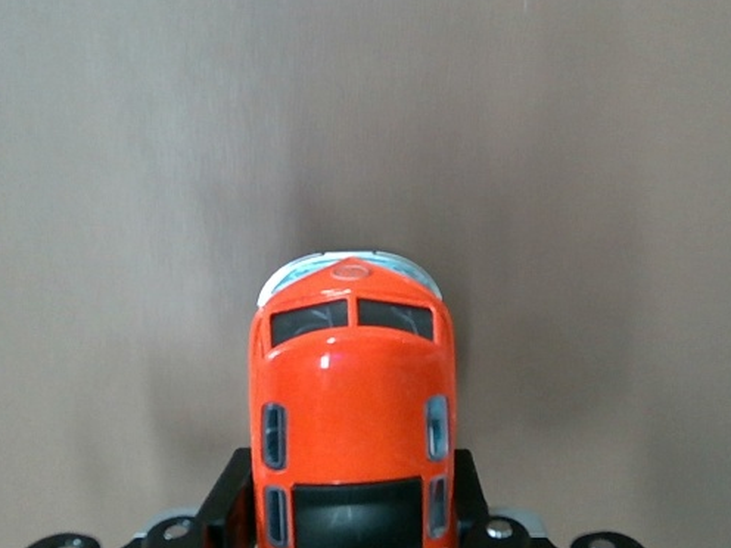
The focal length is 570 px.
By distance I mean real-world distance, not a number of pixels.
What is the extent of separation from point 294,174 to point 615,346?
11.0 centimetres

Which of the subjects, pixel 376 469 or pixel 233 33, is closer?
pixel 376 469

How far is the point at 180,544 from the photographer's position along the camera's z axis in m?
0.11

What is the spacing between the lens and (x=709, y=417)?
0.590ft

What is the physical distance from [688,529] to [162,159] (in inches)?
7.91

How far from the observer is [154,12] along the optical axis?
151 mm

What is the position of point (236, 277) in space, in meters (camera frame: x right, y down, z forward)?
(-0.036, 0.001, 0.162)

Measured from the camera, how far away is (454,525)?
0.13m

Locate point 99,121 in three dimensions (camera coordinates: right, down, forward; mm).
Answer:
(-71, -41, 154)

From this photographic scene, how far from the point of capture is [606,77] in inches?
6.39

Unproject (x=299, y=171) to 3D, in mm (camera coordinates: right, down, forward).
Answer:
(-18, -29, 159)

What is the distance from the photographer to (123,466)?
0.550ft

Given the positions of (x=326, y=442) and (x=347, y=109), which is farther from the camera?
(x=347, y=109)

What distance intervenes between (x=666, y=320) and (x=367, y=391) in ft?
0.36

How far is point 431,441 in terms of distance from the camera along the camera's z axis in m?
0.12

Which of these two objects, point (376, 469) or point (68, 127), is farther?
point (68, 127)

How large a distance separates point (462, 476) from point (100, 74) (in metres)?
0.14

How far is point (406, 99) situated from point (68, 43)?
9.1cm

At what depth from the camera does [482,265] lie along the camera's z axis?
0.17m

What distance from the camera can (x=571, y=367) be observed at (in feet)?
0.57
